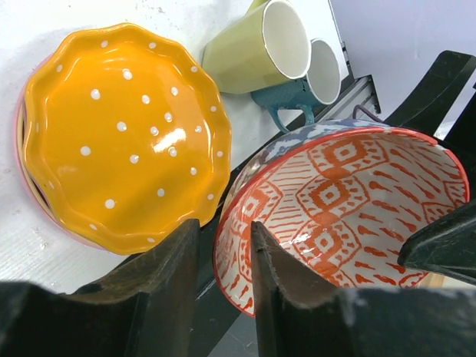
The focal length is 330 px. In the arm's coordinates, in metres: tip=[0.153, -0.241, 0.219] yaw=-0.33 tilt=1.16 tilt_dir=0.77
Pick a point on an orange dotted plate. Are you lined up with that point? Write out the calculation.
Orange dotted plate: pixel (128, 137)
Going straight down, the gripper lands at: (86, 218)
Error right in the image ≈ 0.033 m
Error up in the image ≈ 0.070 m
Image right, in the arm's axes = (cos(yaw), sin(yaw)) = (cos(-0.33), sin(-0.33)) = (0.946, -0.324)
Image up, in the arm's axes = (-sin(yaw), cos(yaw)) = (0.324, 0.946)
Move = error right × image right + error up × image up = 0.033 × (0.946, -0.324) + 0.070 × (0.324, 0.946) = (0.054, 0.056) m
Goal = tip + move = (0.153, -0.241) + (0.054, 0.056) = (0.207, -0.185) m
Distance to move = √(0.054² + 0.056²) = 0.078 m
Lined up (within 0.02 m)? 0.078 ≥ 0.02, so no
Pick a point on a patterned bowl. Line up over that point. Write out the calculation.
Patterned bowl: pixel (365, 182)
Going straight down, the gripper lands at: (86, 218)
Error right in the image ≈ 0.063 m
Error up in the image ≈ 0.022 m
Image right, in the arm's axes = (cos(yaw), sin(yaw)) = (cos(-0.33), sin(-0.33)) = (0.946, -0.324)
Image up, in the arm's axes = (-sin(yaw), cos(yaw)) = (0.324, 0.946)
Move = error right × image right + error up × image up = 0.063 × (0.946, -0.324) + 0.022 × (0.324, 0.946) = (0.067, 0.000) m
Goal = tip + move = (0.153, -0.241) + (0.067, 0.000) = (0.220, -0.241) m
Distance to move = √(0.067² + 0.000²) = 0.067 m
Already lined up (within 0.02 m)? 0.067 ≥ 0.02, so no
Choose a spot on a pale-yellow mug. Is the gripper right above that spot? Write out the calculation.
Pale-yellow mug: pixel (257, 55)
Going straight down, the gripper lands at: (86, 218)
Error right in the image ≈ 0.140 m
Error up in the image ≈ 0.163 m
Image right, in the arm's axes = (cos(yaw), sin(yaw)) = (cos(-0.33), sin(-0.33)) = (0.946, -0.324)
Image up, in the arm's axes = (-sin(yaw), cos(yaw)) = (0.324, 0.946)
Move = error right × image right + error up × image up = 0.140 × (0.946, -0.324) + 0.163 × (0.324, 0.946) = (0.185, 0.109) m
Goal = tip + move = (0.153, -0.241) + (0.185, 0.109) = (0.338, -0.132) m
Distance to move = √(0.185² + 0.109²) = 0.215 m
Lined up (within 0.02 m)? 0.215 ≥ 0.02, so no
